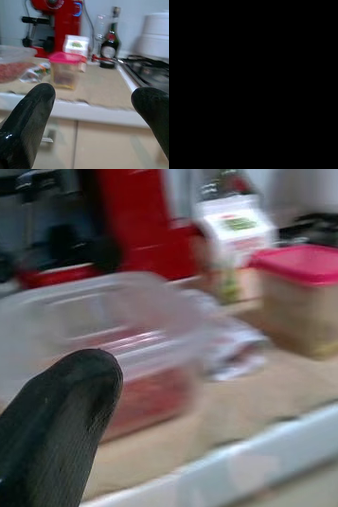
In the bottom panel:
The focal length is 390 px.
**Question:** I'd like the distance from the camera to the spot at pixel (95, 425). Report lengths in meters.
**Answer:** Around 0.089m.

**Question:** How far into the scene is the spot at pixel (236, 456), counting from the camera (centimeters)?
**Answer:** Depth: 21.2cm.

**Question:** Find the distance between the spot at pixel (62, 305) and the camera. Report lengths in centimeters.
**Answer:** I'd say 31.1cm.

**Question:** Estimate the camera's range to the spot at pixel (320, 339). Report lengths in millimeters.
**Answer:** I'd estimate 273mm.

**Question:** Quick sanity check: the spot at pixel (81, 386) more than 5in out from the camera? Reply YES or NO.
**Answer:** NO

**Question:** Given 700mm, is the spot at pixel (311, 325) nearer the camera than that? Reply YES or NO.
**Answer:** YES

